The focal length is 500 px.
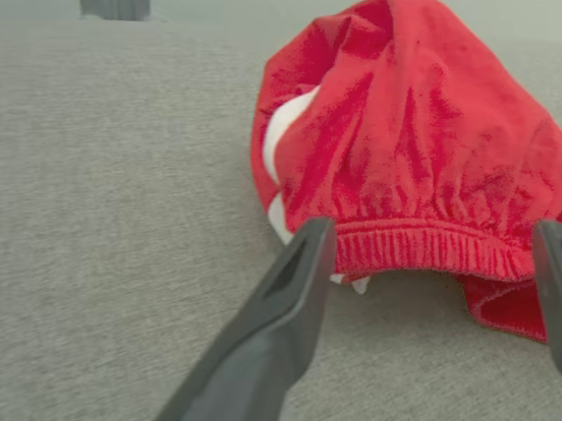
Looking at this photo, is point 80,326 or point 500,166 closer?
point 500,166

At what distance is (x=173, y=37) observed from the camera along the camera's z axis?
0.382 m

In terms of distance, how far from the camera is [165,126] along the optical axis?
28.5 centimetres

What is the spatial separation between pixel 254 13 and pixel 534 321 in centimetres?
64.3

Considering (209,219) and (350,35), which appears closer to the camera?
(350,35)

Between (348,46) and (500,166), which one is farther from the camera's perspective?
(348,46)

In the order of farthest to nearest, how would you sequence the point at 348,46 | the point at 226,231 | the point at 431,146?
the point at 226,231, the point at 348,46, the point at 431,146

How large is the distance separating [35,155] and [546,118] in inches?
8.92

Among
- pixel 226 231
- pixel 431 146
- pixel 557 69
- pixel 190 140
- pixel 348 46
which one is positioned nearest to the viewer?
pixel 431 146

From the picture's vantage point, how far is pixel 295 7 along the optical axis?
2.438 feet

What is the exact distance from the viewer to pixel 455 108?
16.9 cm

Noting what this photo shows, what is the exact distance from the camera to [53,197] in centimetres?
23.9

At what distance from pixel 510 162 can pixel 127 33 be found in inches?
11.74

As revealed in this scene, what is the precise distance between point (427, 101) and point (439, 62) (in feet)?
0.061

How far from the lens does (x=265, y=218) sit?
0.794 feet

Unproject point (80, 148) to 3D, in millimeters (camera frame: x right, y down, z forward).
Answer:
(-91, -29, 265)

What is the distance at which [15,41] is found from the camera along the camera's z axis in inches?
13.77

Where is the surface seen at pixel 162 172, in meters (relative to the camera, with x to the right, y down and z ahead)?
(-0.054, -0.018, 0.257)

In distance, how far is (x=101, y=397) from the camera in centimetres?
17.8

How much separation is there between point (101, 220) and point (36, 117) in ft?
0.270

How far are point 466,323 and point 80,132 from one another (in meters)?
0.208

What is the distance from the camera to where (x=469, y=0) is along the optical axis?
32.35 inches

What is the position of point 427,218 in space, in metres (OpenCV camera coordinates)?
(0.049, 0.003, 0.164)
